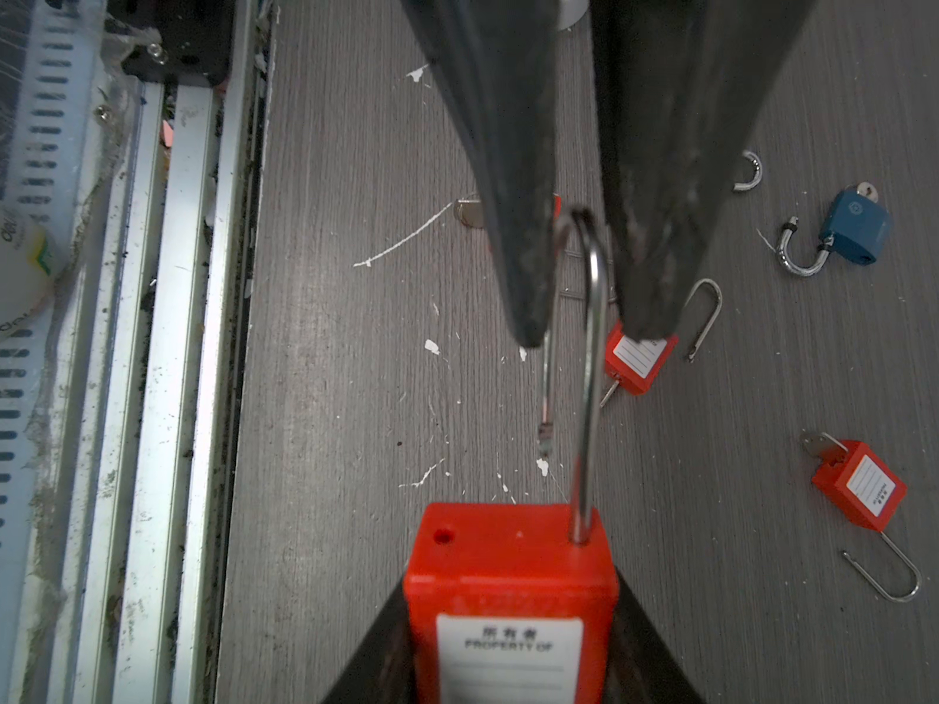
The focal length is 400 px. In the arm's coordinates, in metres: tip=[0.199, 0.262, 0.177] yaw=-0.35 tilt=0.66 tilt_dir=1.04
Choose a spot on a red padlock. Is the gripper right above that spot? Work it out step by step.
Red padlock: at (512, 569)
Going straight down, the gripper lands at: (507, 582)
Offset right in the image ≈ -0.003 m
Offset up in the image ≈ 0.011 m
Image right, in the arm's axes = (cos(yaw), sin(yaw)) = (cos(-0.35), sin(-0.35)) = (0.939, -0.343)
Image up, in the arm's axes = (-sin(yaw), cos(yaw)) = (0.343, 0.939)
Move = offset right * image right + offset up * image up = -0.003 * (0.939, -0.343) + 0.011 * (0.343, 0.939) = (0.001, 0.011) m
Goal = tip + move = (0.199, 0.262) + (0.001, 0.011) = (0.200, 0.273) m
Length of the move = sqrt(0.001^2 + 0.011^2) = 0.011 m
Lined up (within 0.02 m)? 0.011 < 0.02, so yes
